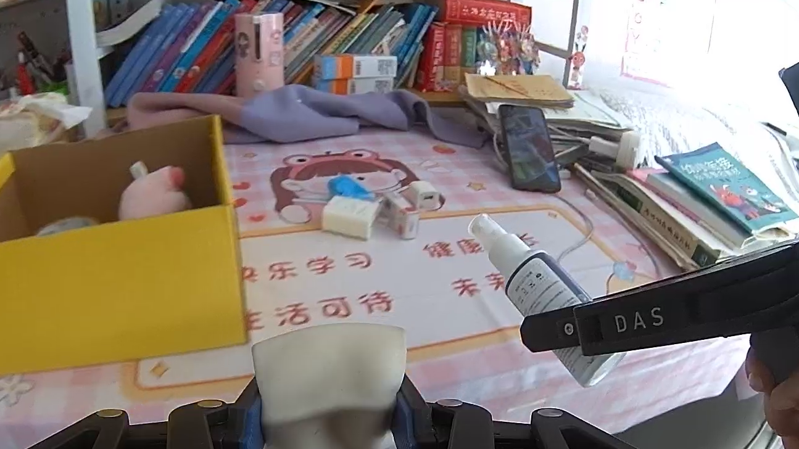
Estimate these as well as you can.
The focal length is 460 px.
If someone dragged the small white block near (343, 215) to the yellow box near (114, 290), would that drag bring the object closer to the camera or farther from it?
Closer
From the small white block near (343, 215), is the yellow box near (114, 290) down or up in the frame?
Down
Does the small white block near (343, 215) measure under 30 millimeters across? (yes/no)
No
